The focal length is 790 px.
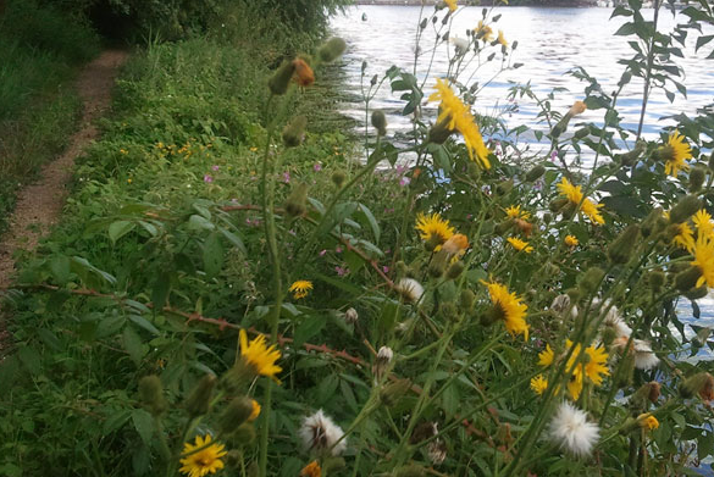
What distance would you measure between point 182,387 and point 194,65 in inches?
136

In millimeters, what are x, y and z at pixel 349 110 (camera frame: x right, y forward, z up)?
(-46, 5069, 822)

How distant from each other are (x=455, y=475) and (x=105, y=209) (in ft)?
5.22

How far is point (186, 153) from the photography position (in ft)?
10.8

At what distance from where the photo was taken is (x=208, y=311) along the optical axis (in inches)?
57.1

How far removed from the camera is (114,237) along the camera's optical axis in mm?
1020

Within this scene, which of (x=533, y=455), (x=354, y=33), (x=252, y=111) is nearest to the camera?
(x=533, y=455)

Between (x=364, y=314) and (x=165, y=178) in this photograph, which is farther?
(x=165, y=178)

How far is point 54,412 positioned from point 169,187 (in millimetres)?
1070

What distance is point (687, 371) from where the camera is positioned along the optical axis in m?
1.45

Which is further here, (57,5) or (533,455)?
(57,5)

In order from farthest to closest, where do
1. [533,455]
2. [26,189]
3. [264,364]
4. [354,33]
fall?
1. [354,33]
2. [26,189]
3. [533,455]
4. [264,364]

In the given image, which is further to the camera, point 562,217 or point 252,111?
point 252,111

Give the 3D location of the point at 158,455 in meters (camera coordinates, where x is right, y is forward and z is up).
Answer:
(-0.28, 1.17, -0.31)

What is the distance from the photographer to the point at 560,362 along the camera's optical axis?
827 millimetres

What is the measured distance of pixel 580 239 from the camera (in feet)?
5.84

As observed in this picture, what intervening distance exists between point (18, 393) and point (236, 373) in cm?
97

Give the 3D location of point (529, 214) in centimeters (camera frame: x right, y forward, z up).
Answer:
(36, 164, 5)

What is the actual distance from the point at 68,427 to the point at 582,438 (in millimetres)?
936

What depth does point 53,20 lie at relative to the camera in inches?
96.6

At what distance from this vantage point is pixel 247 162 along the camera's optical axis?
117 inches

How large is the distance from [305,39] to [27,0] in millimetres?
3177

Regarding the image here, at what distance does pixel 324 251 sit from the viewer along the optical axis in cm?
175
